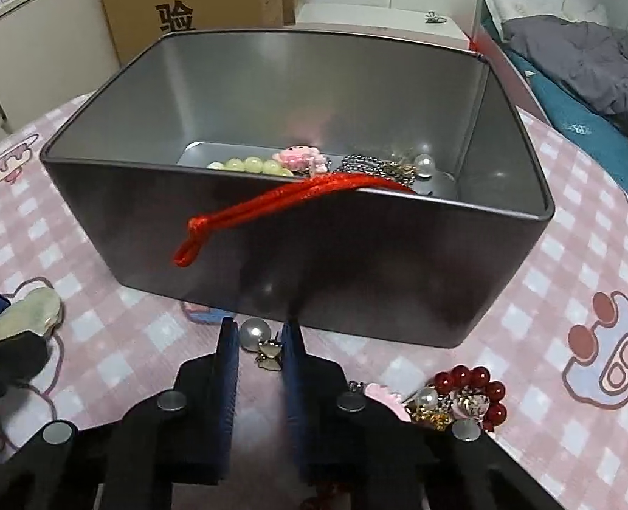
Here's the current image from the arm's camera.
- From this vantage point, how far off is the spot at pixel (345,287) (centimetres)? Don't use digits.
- eleven centimetres
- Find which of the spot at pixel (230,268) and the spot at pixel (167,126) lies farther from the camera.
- the spot at pixel (167,126)
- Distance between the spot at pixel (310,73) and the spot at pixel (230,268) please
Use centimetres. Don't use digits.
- nine centimetres
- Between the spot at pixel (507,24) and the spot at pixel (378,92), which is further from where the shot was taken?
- the spot at pixel (507,24)
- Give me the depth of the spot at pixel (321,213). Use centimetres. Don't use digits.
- eight centimetres
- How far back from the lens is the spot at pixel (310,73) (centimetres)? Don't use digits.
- fifteen centimetres
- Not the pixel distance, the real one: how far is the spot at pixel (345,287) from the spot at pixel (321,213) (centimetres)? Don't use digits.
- three centimetres
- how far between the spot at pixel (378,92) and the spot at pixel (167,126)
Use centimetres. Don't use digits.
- ten centimetres
